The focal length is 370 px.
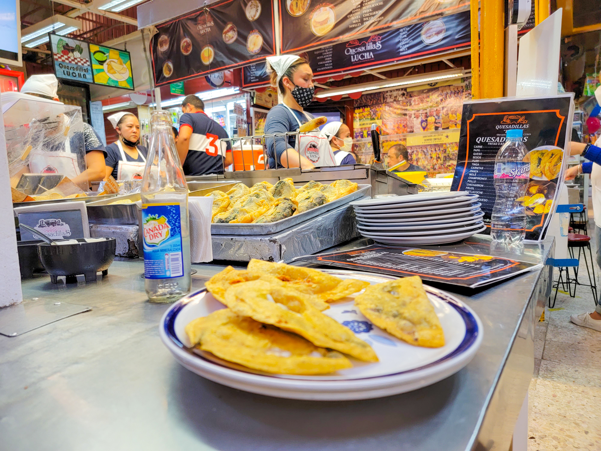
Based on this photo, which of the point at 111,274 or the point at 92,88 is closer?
the point at 111,274

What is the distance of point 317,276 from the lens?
73 cm

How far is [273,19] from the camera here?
15.7ft

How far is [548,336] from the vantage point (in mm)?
3260

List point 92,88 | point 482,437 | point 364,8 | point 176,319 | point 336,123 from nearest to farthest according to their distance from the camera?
point 482,437, point 176,319, point 364,8, point 336,123, point 92,88

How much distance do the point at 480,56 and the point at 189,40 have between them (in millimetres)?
4758

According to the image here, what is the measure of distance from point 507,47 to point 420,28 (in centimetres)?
299

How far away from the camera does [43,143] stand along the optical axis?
2.26m

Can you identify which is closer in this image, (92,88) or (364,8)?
(364,8)

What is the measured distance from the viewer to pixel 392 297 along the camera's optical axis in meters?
0.59

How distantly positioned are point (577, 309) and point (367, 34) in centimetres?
367

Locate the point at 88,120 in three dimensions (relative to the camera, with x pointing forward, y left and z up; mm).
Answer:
(7789, 4409, 2184)

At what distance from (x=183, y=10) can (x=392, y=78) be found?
175 inches

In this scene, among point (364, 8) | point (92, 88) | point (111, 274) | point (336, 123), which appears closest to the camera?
point (111, 274)

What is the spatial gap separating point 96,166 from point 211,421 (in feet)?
11.5

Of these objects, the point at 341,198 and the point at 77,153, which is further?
the point at 77,153

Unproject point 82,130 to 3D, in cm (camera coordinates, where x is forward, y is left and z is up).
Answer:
(259, 151, 66)

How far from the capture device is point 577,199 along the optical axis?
17.4 ft

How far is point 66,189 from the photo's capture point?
1968mm

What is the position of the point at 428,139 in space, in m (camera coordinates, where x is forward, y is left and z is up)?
(8.01, -2.75, 1.83)

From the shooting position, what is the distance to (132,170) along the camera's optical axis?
411 centimetres

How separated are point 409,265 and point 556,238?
3.35 m

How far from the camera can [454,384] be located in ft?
1.56
